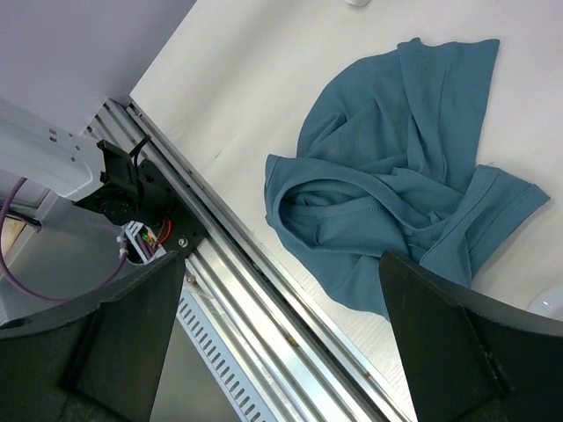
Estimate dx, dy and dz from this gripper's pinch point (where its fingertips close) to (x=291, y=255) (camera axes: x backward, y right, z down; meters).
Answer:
(-0.286, 0.010, 0.032)

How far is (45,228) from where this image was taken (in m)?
0.702

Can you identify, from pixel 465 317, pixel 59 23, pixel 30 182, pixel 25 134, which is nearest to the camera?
pixel 465 317

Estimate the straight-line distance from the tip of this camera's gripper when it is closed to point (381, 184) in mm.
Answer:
239

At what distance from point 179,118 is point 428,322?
0.570m

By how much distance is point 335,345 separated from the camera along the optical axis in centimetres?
38.8

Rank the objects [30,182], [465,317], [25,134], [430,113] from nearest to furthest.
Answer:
[465,317] → [25,134] → [430,113] → [30,182]

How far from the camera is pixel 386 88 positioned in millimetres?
407

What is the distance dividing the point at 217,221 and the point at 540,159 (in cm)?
40.2

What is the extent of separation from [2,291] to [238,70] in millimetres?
685

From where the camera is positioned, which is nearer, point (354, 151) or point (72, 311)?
point (72, 311)

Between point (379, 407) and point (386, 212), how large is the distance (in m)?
0.204

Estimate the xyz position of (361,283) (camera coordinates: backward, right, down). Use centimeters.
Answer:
(-36.5, 8.1, 7.3)

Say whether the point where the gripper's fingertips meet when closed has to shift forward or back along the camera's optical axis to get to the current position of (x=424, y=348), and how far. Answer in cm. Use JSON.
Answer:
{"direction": "back", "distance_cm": 4.5}

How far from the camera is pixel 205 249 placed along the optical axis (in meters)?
0.498

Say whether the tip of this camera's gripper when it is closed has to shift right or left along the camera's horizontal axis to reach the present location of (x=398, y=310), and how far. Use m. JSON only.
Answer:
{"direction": "right", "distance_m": 0.044}

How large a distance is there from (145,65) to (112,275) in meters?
0.429

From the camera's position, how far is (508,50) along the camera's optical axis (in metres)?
0.370

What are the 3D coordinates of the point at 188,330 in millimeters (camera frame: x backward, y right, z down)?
(-480, -135, 161)

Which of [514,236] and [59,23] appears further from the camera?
[59,23]

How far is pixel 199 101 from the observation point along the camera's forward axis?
57.4 centimetres

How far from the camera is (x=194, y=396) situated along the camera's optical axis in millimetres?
452

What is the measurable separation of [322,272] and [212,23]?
488 millimetres

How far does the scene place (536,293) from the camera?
313mm

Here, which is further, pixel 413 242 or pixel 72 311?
pixel 413 242

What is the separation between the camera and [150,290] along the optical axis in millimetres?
114

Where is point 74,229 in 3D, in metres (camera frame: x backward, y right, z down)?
(-0.656, -0.405, 0.027)
